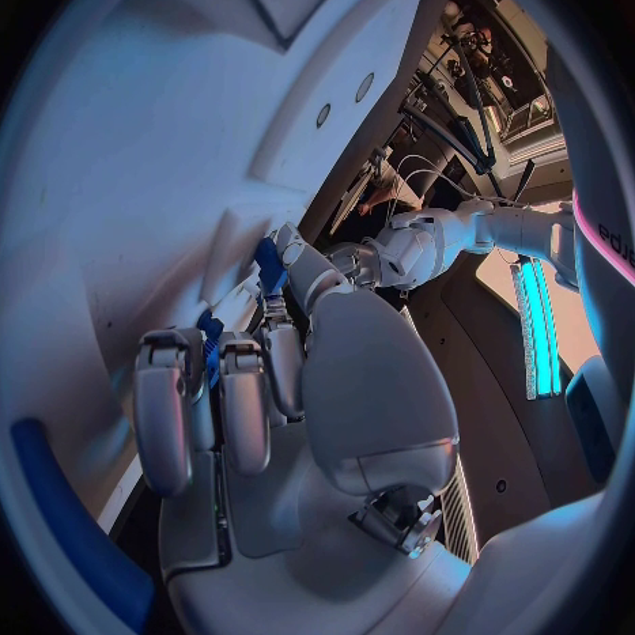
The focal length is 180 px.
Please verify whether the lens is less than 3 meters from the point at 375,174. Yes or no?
yes
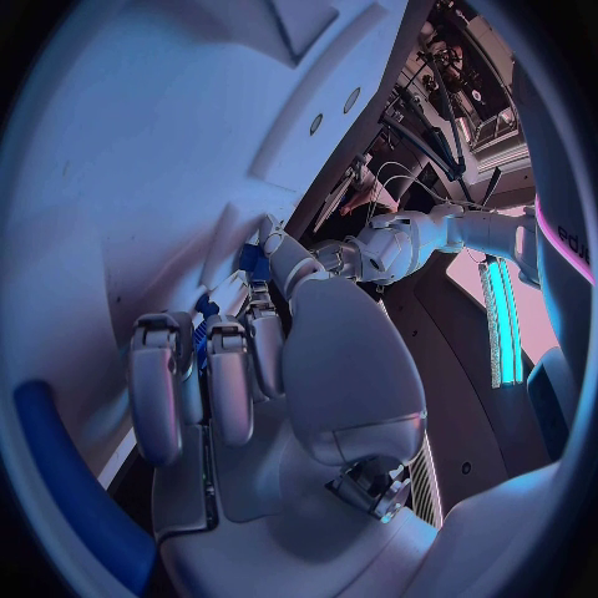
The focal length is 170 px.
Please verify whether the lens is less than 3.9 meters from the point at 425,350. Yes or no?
yes
